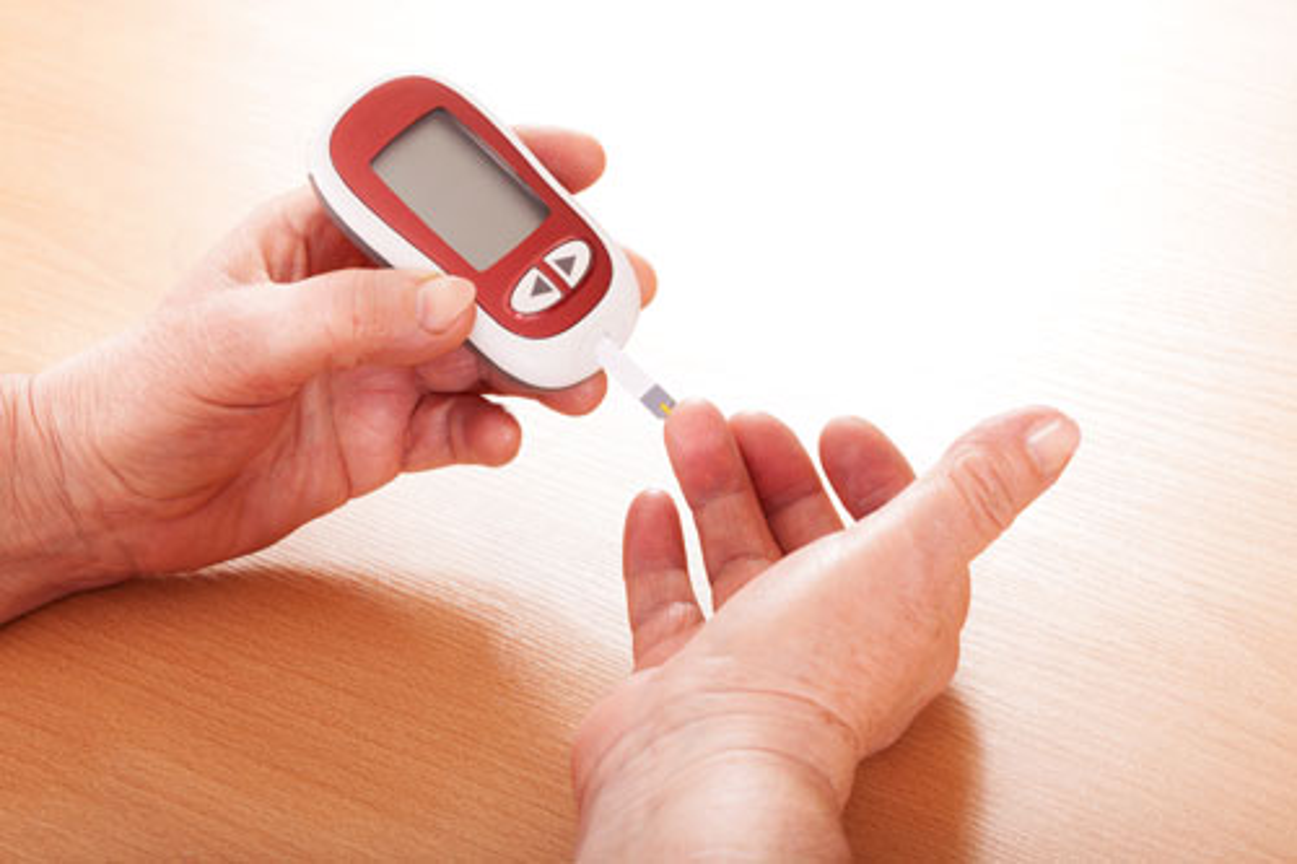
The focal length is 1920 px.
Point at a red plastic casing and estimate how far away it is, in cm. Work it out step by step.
Pixel: (392, 211)
Edges: (354, 105), (590, 310)
Apparent size = sqrt((590 - 354)^2 + (310 - 105)^2) = 313 px
True size ≈ 7.6 cm
Distance = focal length * true size / apparent size = 1920 * 7.6 / 313 = 46.6 cm
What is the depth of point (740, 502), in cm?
46.7
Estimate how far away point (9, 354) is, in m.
0.515
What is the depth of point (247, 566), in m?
0.475
